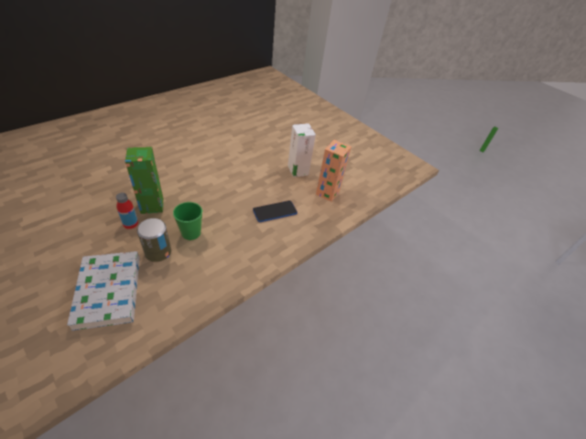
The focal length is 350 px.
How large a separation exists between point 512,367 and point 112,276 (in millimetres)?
1726

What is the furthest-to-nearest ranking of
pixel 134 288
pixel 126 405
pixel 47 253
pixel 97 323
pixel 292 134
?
pixel 126 405
pixel 292 134
pixel 47 253
pixel 134 288
pixel 97 323

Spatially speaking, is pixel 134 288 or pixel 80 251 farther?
pixel 80 251

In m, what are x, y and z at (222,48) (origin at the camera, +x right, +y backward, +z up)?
(-0.345, -1.719, 0.840)

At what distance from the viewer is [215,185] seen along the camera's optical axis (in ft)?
4.078

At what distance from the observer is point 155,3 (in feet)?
4.591

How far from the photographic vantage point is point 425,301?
1.812 meters

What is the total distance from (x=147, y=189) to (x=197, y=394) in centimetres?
86.4

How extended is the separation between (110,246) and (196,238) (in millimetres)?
242

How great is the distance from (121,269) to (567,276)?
233.7 cm

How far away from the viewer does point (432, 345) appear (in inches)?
64.85

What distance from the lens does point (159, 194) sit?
1.087m

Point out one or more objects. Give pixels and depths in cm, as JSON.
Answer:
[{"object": "can", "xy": [154, 240], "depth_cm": 92.3}, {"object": "bottle", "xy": [126, 211], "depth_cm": 101.5}, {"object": "box", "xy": [145, 179], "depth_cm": 102.0}, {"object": "cup", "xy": [189, 214], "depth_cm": 106.5}]

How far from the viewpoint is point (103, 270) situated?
0.925 metres

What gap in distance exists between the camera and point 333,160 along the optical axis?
1130mm

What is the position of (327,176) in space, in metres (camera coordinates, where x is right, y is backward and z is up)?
(0.116, -1.185, 0.144)

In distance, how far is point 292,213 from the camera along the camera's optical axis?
1.173m

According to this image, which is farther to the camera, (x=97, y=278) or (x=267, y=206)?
(x=267, y=206)
